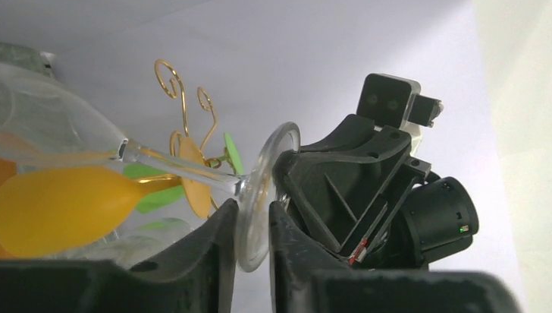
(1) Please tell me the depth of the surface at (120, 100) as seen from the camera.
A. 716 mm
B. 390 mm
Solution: A. 716 mm
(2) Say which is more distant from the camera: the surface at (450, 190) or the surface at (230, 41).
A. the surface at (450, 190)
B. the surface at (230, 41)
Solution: B. the surface at (230, 41)
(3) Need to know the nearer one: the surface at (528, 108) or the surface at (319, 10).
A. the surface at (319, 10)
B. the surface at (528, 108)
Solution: A. the surface at (319, 10)
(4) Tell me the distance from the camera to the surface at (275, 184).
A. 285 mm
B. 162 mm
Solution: B. 162 mm
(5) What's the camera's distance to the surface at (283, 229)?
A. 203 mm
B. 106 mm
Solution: B. 106 mm
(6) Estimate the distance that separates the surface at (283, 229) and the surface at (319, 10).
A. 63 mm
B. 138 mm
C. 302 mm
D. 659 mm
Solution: D. 659 mm
